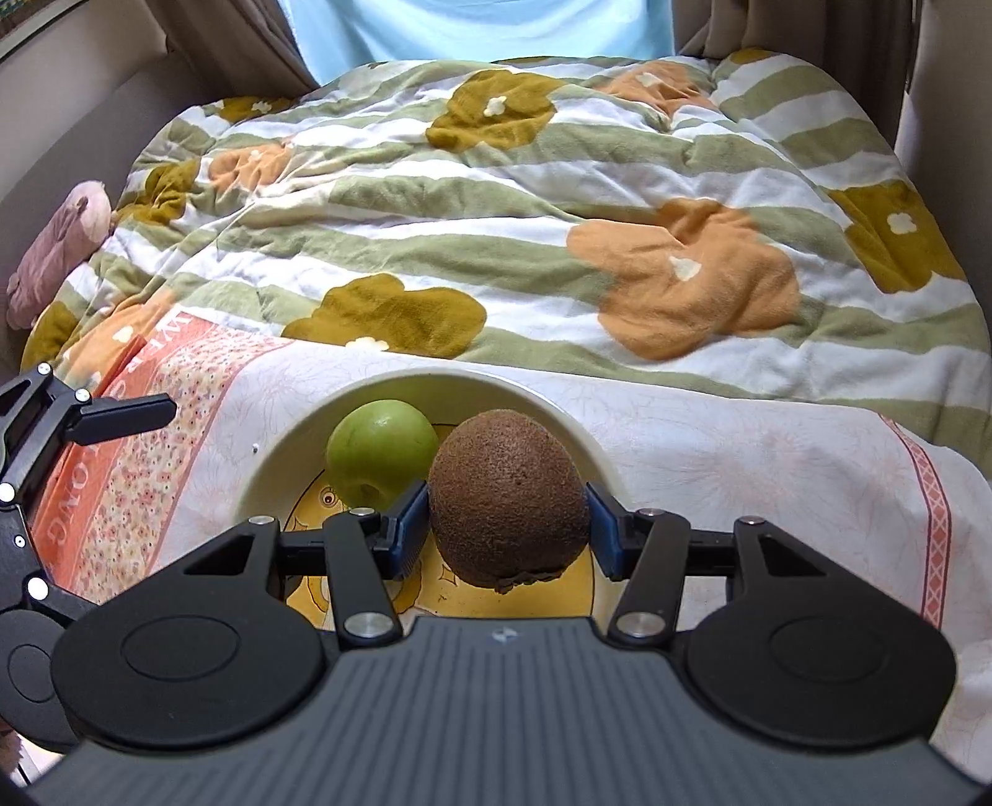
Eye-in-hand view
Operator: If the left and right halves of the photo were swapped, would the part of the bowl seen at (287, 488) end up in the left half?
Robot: no
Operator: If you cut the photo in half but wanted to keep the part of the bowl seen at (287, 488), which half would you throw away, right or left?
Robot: right
